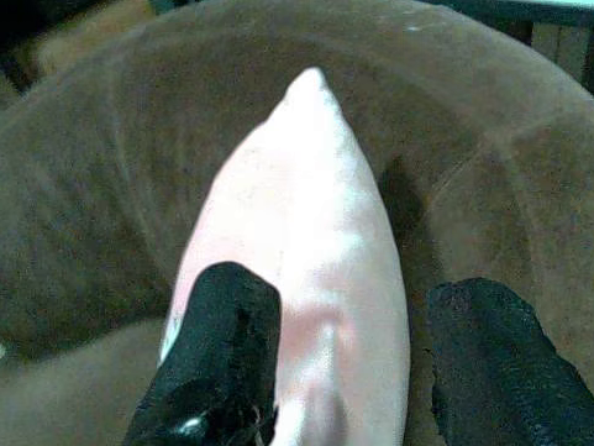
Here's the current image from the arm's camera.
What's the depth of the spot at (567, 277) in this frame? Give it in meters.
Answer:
0.263 meters
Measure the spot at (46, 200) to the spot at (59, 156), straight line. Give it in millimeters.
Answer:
60 millimeters
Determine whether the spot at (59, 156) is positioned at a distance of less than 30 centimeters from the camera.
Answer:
no
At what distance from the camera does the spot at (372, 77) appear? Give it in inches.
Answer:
16.1 inches
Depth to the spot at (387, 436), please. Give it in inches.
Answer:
8.7 inches
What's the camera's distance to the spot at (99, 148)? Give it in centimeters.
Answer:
62.4 centimeters
